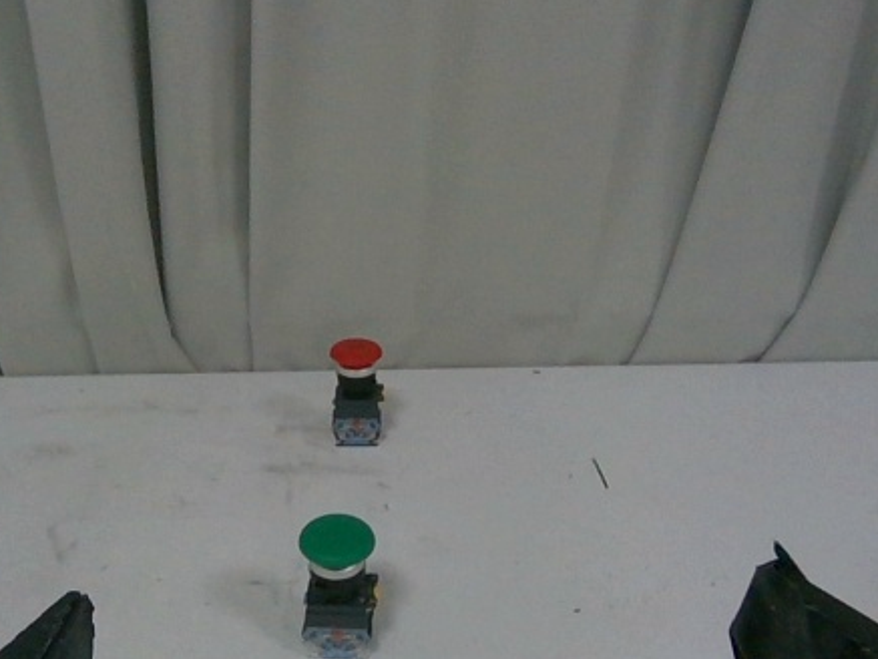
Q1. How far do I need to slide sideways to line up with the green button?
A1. 0.2 cm left

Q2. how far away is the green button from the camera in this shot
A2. Approximately 41.2 cm

